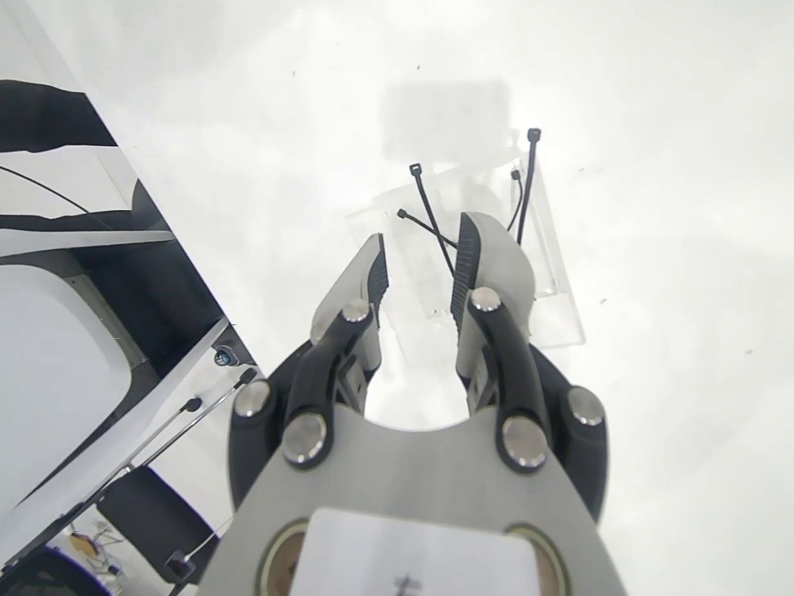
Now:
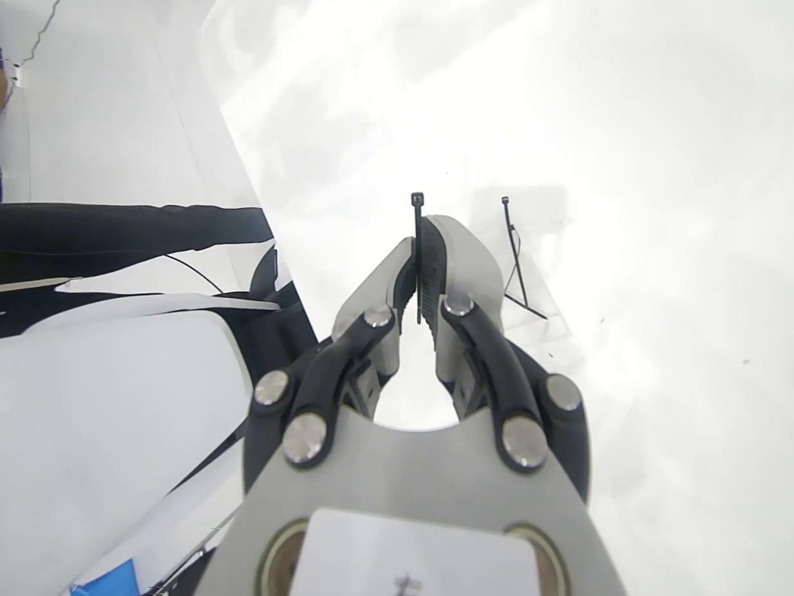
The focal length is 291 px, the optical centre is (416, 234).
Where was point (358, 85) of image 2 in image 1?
out of view
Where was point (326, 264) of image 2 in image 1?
[224, 200]
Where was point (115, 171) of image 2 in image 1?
out of view
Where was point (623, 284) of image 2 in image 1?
[645, 260]
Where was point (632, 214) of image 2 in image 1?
[688, 170]
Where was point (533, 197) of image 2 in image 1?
[556, 129]
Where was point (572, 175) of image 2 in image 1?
[622, 99]
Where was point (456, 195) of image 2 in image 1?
[436, 112]
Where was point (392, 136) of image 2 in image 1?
out of view
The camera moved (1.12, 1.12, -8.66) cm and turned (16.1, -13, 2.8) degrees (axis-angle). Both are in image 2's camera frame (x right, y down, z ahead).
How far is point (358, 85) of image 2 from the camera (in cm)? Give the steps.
In image 1: out of view, so can't triangulate
Estimated depth ≈ 28.7 cm
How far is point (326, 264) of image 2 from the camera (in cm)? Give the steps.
In image 1: (224, 200)
Lens distortion: small
Without the rotation = (224, 200) rotated by (-16.1, 13, -2.8) degrees = (307, 289)
Disparity in y = 289 - 264 = 25 px
Pixels from centre = 289 - 234 = 55 px
Depth = (focal length * move down - pixels from centre * move ahead) / disparity = (291 * 1.12 - 55 * (-8.66)) / 25 = (325.92 - (-476.3)) / 25 = 802.22 / 25 = 32.1 cm
